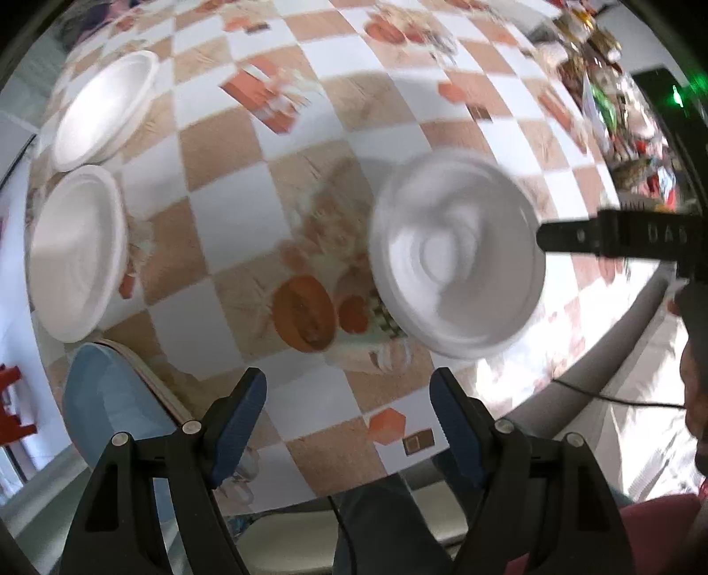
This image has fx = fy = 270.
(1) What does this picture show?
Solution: It shows a table with a brown and white checked cover and several dishes on it, seen from above with black gripper parts in view.
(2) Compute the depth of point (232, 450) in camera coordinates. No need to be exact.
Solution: Approx. 7 centimetres.
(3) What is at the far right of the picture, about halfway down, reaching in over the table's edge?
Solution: It is a black bar-shaped piece of equipment with pale lettering on it.
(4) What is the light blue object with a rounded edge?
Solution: It looks like a blue plate or shallow dish.
